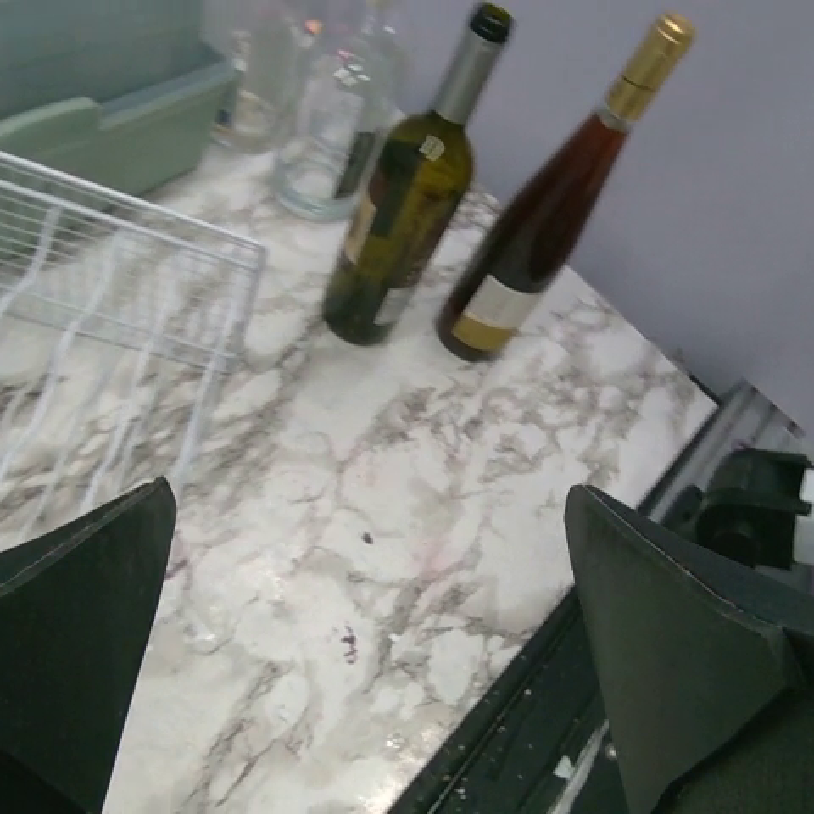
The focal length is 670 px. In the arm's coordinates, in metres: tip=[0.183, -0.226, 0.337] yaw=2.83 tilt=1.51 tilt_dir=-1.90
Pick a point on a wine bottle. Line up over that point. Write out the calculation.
Wine bottle: at (418, 185)
Where the gripper would land: (200, 750)
Offset right in the picture ≈ 0.073 m
Offset up in the picture ≈ 0.340 m
Picture right, in the arm's axes = (cos(yaw), sin(yaw)) = (cos(2.83), sin(2.83)) = (-0.952, 0.307)
Picture up, in the arm's axes = (-sin(yaw), cos(yaw)) = (-0.307, -0.952)
Move = offset right · picture right + offset up · picture up = 0.073 · (-0.952, 0.307) + 0.340 · (-0.307, -0.952) = (-0.174, -0.301) m
Goal = tip + move = (0.183, -0.226) + (-0.174, -0.301) = (0.009, -0.527) m
Distance to move = √((-0.174)² + (-0.301)²) = 0.348 m
Lined up to begin with (within 0.02 m)? 0.348 ≥ 0.02, so no
